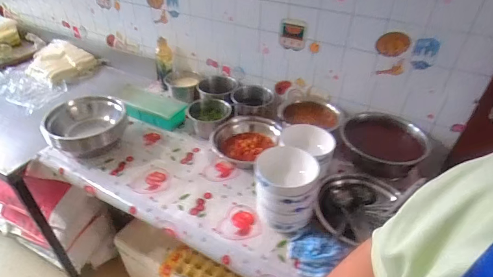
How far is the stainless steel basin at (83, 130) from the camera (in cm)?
102.0
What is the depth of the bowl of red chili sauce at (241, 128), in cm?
103.4
